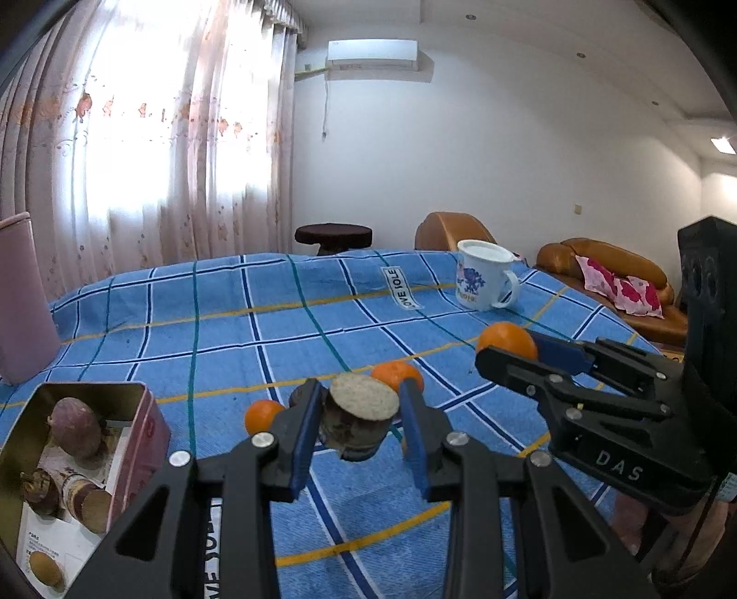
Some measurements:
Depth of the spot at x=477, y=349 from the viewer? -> Roughly 15.1 cm.
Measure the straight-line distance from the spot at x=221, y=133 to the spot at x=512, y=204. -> 242.3 cm
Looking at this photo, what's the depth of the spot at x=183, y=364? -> 25.7 cm.
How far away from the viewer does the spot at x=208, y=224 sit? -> That's 137.7 cm.
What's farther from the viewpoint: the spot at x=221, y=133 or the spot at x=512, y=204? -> The spot at x=512, y=204 sits farther back.
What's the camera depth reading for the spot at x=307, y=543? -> The depth is 11.9 cm.
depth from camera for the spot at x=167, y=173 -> Estimated at 98.7 cm.
